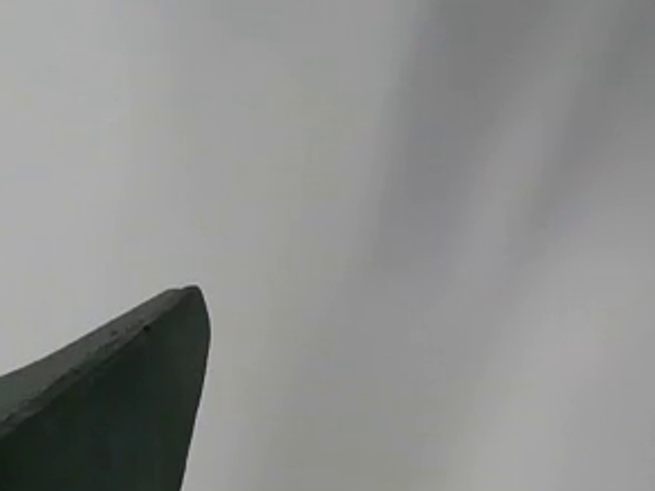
Depth reading at pixel (310,191)?
Options: 9.8 inches | 18.1 inches
Answer:
9.8 inches
Find the distance between pixel (624,173) and pixel (633,290).
Options: 2.1 inches | 1.3 inches
Answer:
1.3 inches
what depth is pixel (247,142) at
Options: 9.9 inches | 13.9 inches
Answer:
9.9 inches
Distance, pixel (279,50) to pixel (310,191)?
Options: 0.7 inches | 2.2 inches | 1.1 inches | 1.5 inches
Answer:
1.5 inches
I'd like the distance from the camera to pixel (624,173).
Options: 8.9 inches | 3.4 inches | 5.5 inches | 14.3 inches
Answer:
8.9 inches
Ranking pixel (189,180) and pixel (602,14) by distance from the camera, which comes out farther?
Options: pixel (189,180) | pixel (602,14)
Answer:
pixel (189,180)
Tell me the distance from the camera to pixel (279,50).
Options: 4.8 inches | 9.5 inches
Answer:
9.5 inches
What's the straight distance from pixel (602,14) over to pixel (189,180)?
Options: 20.7 inches | 2.3 inches | 10.0 inches | 4.8 inches
Answer:
4.8 inches
